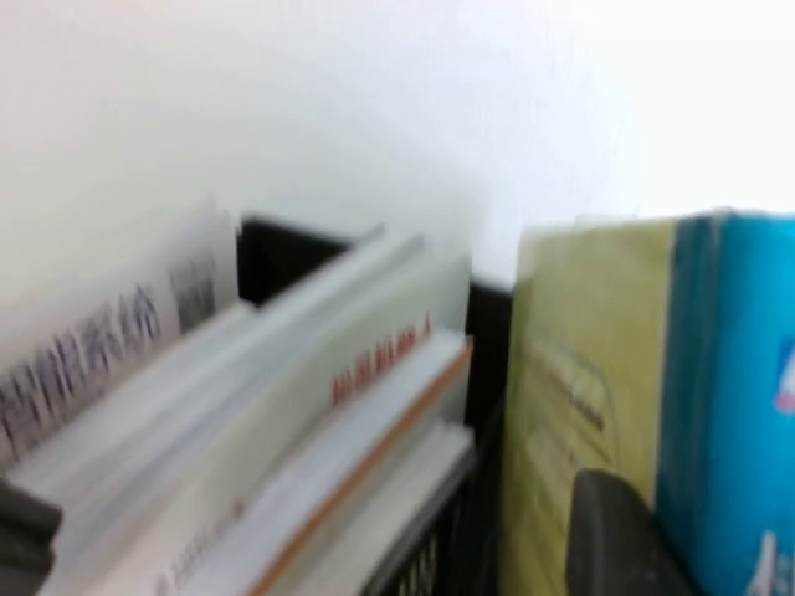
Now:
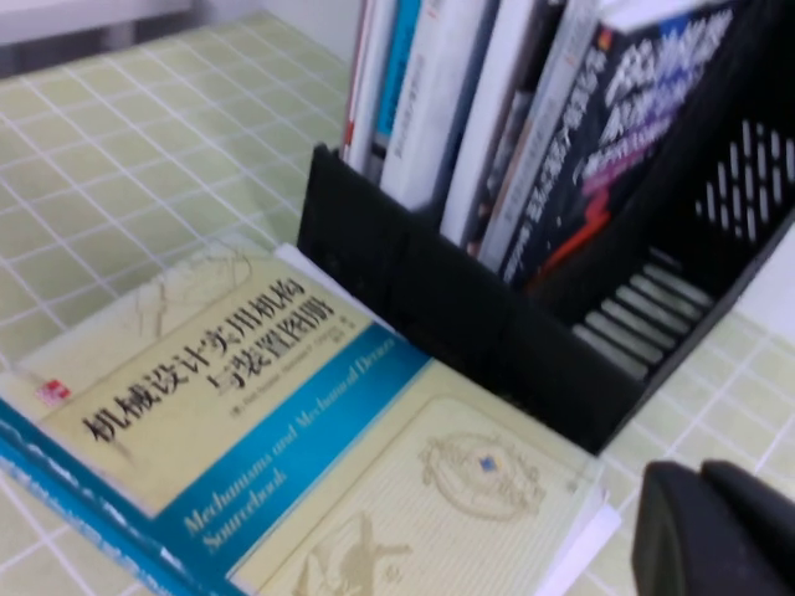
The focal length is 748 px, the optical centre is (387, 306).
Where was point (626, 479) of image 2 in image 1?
out of view
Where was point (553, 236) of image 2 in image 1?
out of view
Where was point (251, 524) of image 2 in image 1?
out of view
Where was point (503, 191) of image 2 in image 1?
out of view
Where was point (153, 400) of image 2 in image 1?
out of view
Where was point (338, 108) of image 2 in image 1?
out of view
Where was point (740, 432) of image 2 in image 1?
out of view
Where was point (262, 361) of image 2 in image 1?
out of view
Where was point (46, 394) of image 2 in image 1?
out of view
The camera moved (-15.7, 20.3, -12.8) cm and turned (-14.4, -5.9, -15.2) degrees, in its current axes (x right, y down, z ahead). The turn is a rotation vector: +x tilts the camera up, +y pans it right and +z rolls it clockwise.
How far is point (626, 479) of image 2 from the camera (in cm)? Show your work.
Same point in image 1: out of view, so can't triangulate
Depth ≈ 46.8 cm
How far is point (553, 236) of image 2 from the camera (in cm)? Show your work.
Same point in image 1: out of view, so can't triangulate
Depth ≈ 43.4 cm
